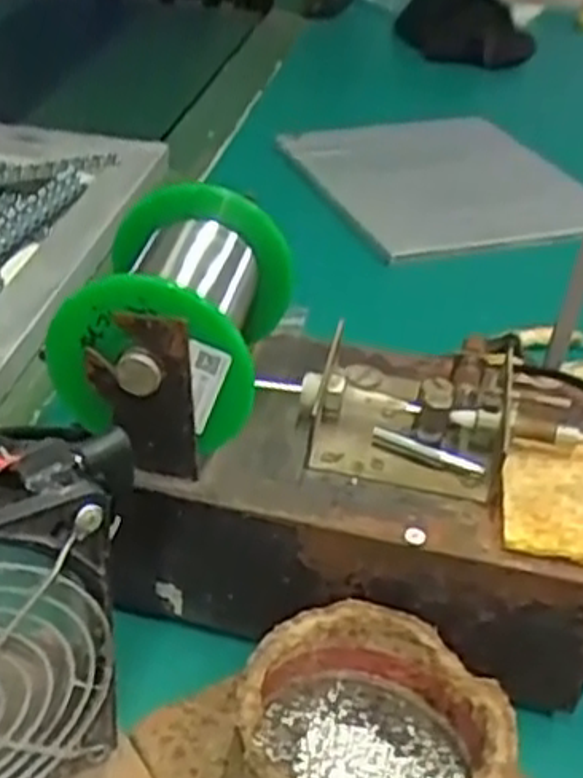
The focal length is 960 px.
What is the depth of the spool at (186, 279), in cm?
33.4
